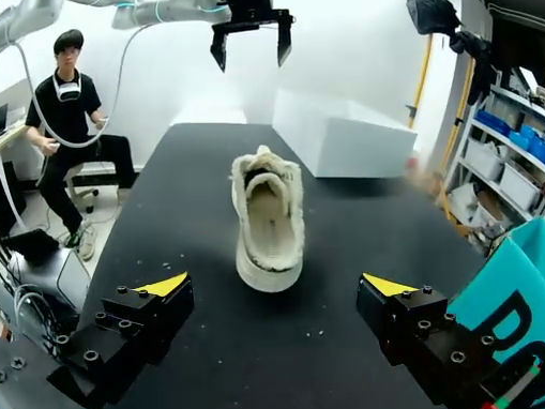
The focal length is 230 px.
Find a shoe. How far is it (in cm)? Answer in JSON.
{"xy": [268, 212], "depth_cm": 30.2}
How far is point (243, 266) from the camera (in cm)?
24.2
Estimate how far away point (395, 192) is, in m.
0.498
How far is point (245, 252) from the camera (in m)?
0.243
